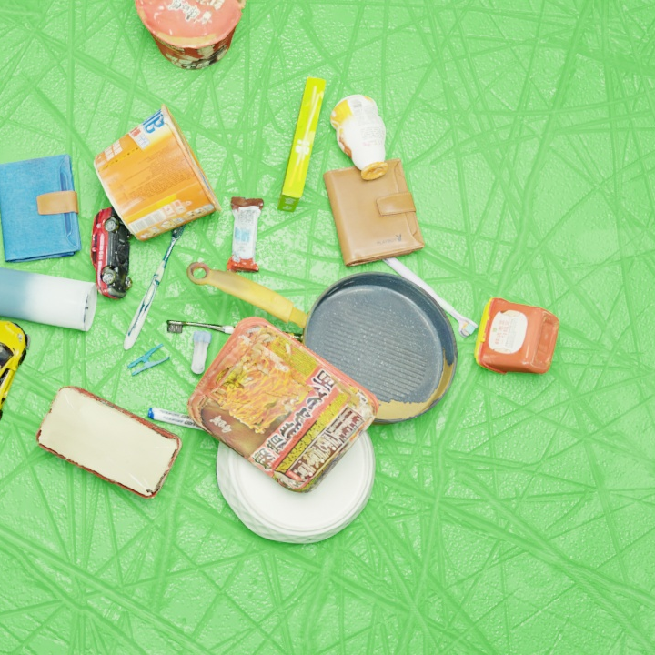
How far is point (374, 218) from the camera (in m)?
1.075
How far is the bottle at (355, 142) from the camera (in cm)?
108.1
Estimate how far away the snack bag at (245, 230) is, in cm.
109.7
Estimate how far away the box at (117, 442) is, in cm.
104.8
